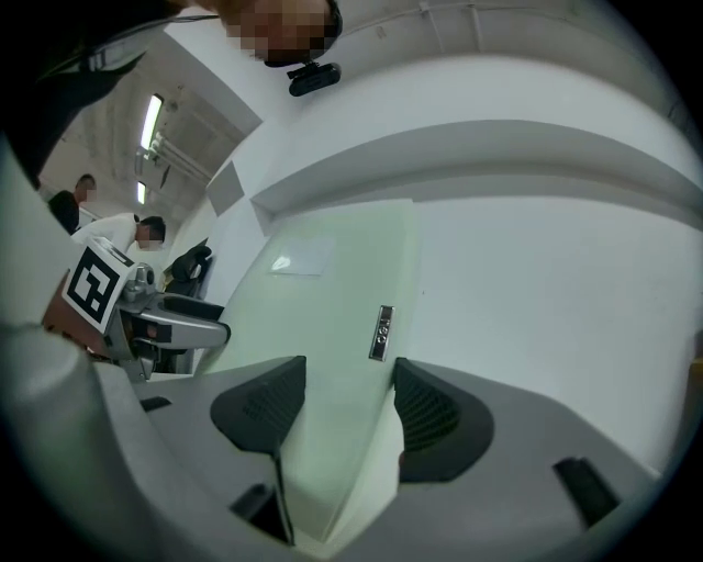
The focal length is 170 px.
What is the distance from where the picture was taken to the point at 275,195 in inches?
27.77

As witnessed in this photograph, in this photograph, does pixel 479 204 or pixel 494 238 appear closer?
pixel 494 238

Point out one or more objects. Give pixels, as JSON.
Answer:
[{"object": "small dark tag", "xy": [381, 333]}]

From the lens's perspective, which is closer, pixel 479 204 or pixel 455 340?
pixel 455 340

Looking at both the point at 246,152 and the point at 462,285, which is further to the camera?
the point at 246,152

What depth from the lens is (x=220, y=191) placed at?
0.767m

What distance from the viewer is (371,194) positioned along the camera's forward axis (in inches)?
22.19

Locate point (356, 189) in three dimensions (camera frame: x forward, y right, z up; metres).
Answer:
(0.607, 0.015, 0.347)

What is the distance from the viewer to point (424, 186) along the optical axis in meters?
0.478

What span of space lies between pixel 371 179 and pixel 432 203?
258 millimetres

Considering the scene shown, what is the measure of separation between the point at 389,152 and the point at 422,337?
552mm

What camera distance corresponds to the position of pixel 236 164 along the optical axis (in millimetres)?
649

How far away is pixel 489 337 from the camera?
0.943ft

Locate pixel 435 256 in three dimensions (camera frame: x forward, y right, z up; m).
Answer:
(0.400, 0.213, 0.055)

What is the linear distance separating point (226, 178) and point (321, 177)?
1.957ft

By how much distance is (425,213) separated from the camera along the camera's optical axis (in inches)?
17.64

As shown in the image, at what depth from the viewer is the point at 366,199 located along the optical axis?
568 mm

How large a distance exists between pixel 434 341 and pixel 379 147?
0.575 m
